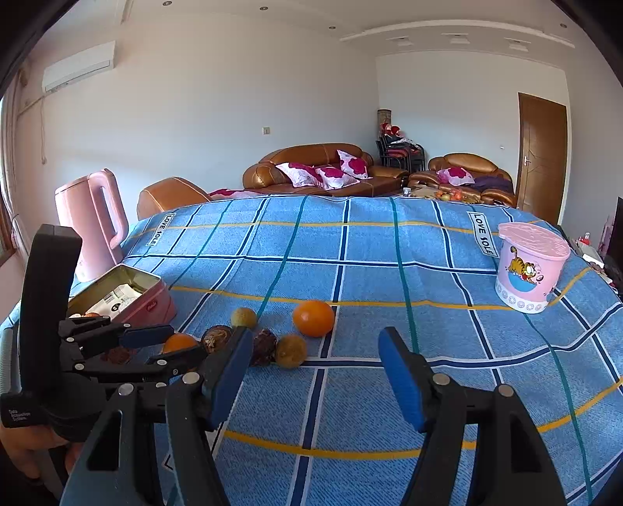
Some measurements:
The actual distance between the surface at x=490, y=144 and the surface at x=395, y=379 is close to 165.8 inches.
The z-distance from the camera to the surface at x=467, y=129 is 108.7 inches.
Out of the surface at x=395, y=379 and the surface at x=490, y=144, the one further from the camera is the surface at x=490, y=144.
